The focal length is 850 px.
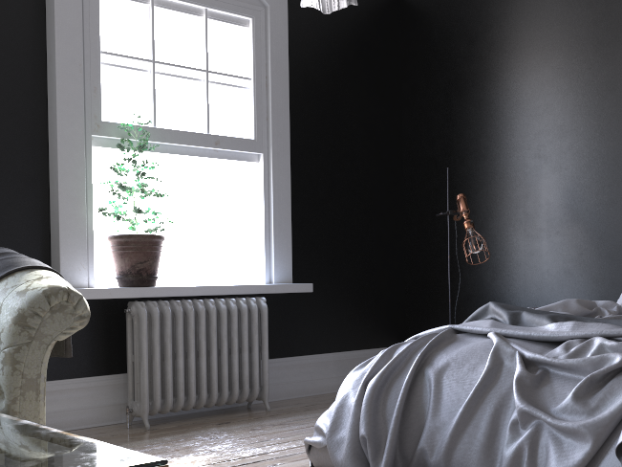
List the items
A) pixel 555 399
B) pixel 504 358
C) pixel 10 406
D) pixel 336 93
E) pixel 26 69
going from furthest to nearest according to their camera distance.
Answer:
pixel 336 93 > pixel 26 69 > pixel 10 406 > pixel 504 358 > pixel 555 399

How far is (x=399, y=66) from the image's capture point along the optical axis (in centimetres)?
768

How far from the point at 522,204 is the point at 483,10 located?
1650 mm

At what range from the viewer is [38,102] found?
556 centimetres

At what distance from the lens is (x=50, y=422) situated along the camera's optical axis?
17.8 feet

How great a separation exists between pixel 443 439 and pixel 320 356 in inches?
139

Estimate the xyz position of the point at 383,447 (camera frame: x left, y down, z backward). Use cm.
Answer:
(-31, 92, -358)

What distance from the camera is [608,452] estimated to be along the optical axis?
2.84 metres

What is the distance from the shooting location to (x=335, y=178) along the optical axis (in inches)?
281

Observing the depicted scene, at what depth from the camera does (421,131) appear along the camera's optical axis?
7.48 meters

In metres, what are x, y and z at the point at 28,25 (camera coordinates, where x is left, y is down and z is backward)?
(1.76, -1.29, -5.55)

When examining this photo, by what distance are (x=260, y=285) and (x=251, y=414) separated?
932mm

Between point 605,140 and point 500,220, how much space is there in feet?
3.61

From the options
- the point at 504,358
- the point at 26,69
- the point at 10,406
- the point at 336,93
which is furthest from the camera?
the point at 336,93

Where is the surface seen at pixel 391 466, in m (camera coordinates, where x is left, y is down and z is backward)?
(-0.33, 0.97, -3.46)

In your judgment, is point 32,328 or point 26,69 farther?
point 26,69

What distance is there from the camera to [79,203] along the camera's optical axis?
18.2 ft

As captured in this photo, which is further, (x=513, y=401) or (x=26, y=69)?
(x=26, y=69)

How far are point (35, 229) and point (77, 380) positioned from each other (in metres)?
1.01

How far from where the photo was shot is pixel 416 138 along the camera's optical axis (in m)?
7.53

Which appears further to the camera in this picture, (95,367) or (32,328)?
(95,367)

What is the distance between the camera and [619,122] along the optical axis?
19.6 feet

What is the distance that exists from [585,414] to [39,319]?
2316 millimetres
